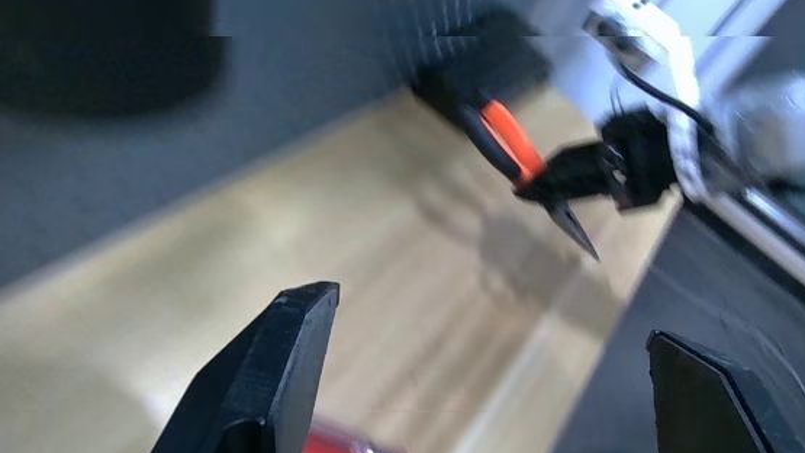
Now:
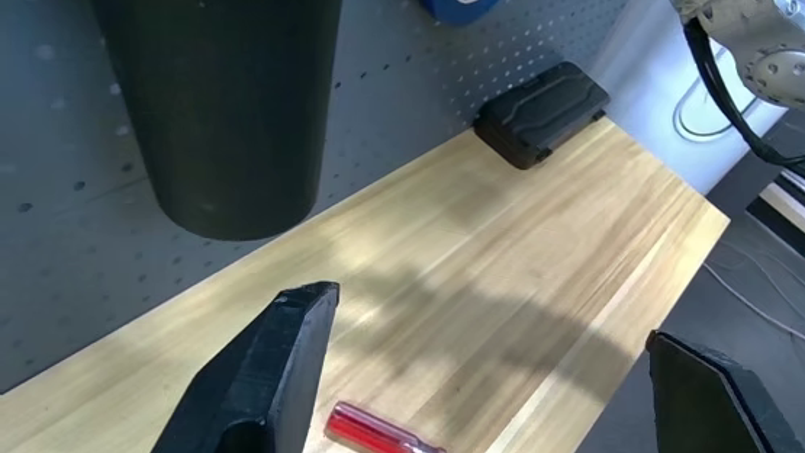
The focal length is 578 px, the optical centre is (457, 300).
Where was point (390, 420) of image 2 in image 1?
[336, 421]
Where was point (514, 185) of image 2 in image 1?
[457, 152]
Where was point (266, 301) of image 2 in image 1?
[169, 282]
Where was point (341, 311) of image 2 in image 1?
[266, 293]
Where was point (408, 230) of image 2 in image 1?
[343, 199]
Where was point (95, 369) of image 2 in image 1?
out of view
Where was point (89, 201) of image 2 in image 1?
out of view
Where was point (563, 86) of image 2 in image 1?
[506, 50]
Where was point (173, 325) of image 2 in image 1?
[40, 315]
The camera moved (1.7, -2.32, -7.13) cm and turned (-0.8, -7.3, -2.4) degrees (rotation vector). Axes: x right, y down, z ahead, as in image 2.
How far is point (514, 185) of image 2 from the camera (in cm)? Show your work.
Same point in image 1: (457, 152)
Lens distortion: small
Without the rotation = (457, 152) rotated by (0.8, 7.3, 2.4) degrees = (538, 144)
Shift in y = 144 − 185 = -41 px
Pixels from centre = 144 − 300 = -156 px
Depth = (focal length × move down − pixels from centre × move ahead) ÷ shift = (578 × (-2.32) − (-156) × (-7.13)) ÷ (-41) = (-1340.96 − 1112.28) ÷ (-41) = -2453.24 ÷ (-41) = 59.8 cm
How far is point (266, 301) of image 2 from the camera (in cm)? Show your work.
Same point in image 1: (169, 282)
Lens distortion: small
Without the rotation = (169, 282) rotated by (0.8, 7.3, 2.4) degrees = (257, 265)
Shift in y = 265 − 301 = -36 px
Pixels from centre = 265 − 300 = -35 px
Depth = (focal length × move down − pixels from centre × move ahead) ÷ shift = (578 × (-2.32) − (-35) × (-7.13)) ÷ (-36) = (-1340.96 − 249.55) ÷ (-36) = -1590.51 ÷ (-36) = 44.2 cm
